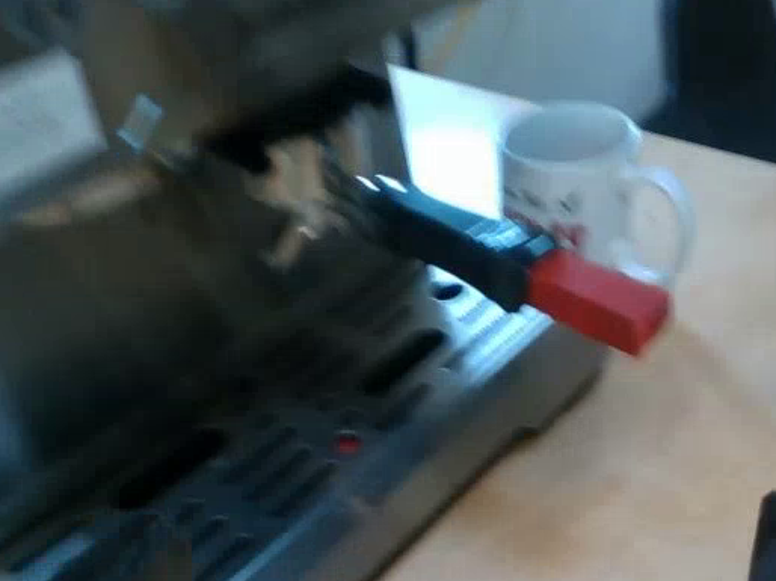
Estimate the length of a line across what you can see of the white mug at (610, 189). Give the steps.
Real size ≈ 12.5 cm
Edge pixels: (506, 133), (693, 233)
Size in the image = √((693 - 506)² + (233 - 133)²) = 212 px
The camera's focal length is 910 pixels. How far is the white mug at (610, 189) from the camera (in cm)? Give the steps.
Distance from the camera = focal length × real size / size in the image = 910 × 12.5 / 212 = 53.7 cm
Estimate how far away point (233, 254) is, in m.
0.43
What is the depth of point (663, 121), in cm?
102.2
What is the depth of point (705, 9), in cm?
100.9
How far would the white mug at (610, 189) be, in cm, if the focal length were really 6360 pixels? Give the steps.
Distance from the camera = focal length × real size / size in the image = 6360 × 12.5 / 212 = 375.0 cm
